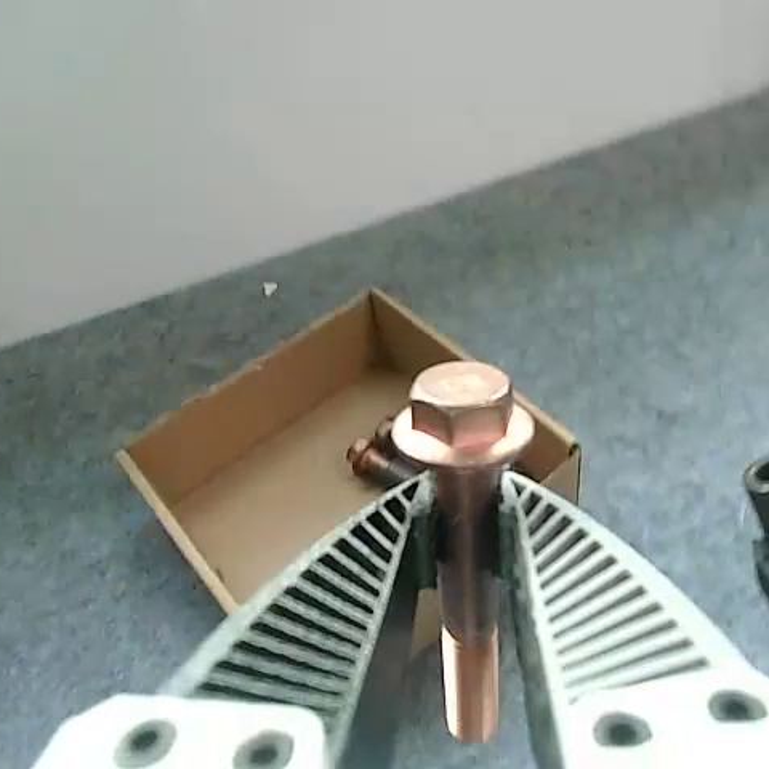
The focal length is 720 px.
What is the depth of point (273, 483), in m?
0.370
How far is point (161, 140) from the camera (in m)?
0.417
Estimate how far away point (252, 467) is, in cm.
37.7
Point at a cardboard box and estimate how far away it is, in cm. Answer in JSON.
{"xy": [244, 476], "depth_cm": 37.4}
